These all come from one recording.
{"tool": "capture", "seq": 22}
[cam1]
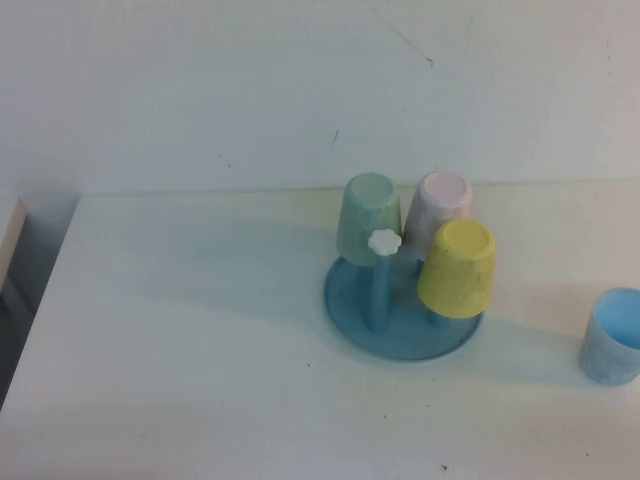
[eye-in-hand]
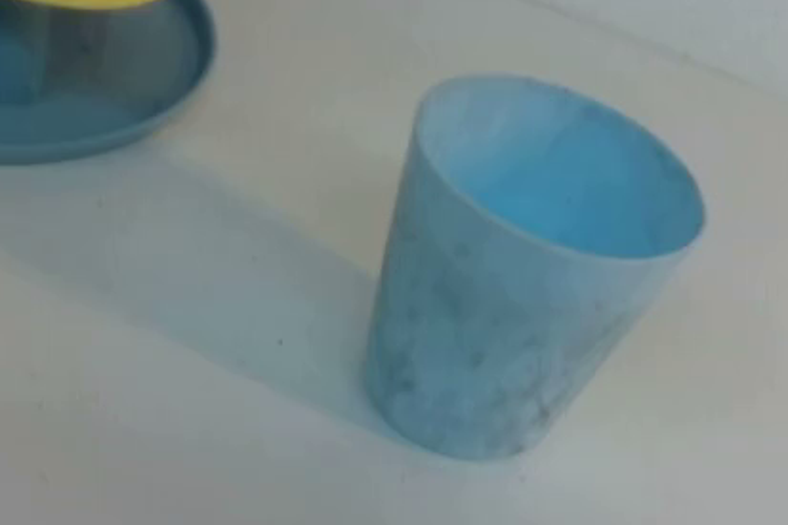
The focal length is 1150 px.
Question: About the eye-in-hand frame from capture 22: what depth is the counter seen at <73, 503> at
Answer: 28.2 centimetres

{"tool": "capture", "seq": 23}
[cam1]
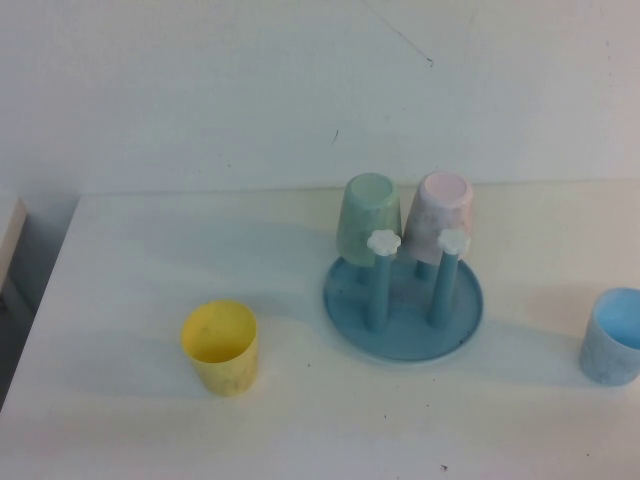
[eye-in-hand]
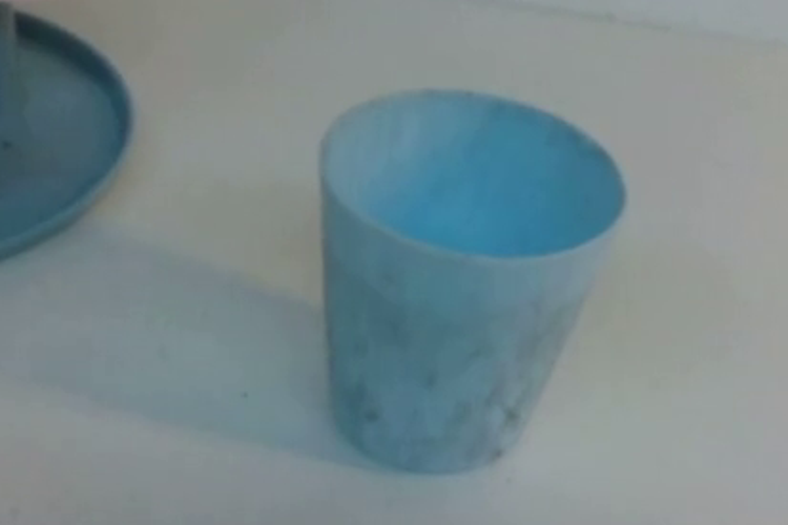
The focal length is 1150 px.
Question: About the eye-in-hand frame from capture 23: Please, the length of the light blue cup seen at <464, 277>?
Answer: 10.7 centimetres

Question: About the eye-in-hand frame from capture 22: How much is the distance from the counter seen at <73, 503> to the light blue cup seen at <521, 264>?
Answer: 12.3 centimetres

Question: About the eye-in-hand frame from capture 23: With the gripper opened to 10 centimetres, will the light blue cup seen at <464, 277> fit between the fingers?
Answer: yes

